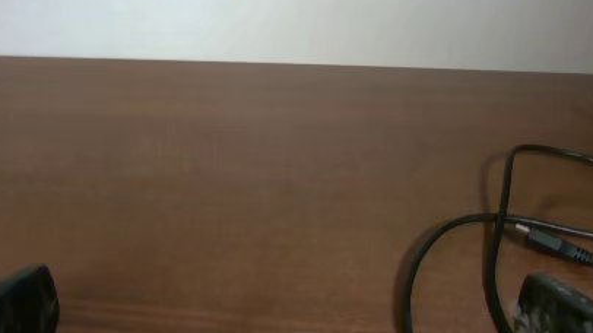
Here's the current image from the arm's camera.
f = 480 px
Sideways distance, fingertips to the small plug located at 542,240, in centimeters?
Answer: right by 17.9
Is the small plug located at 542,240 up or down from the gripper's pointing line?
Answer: down
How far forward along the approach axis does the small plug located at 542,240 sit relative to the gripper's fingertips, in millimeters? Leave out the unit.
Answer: 202
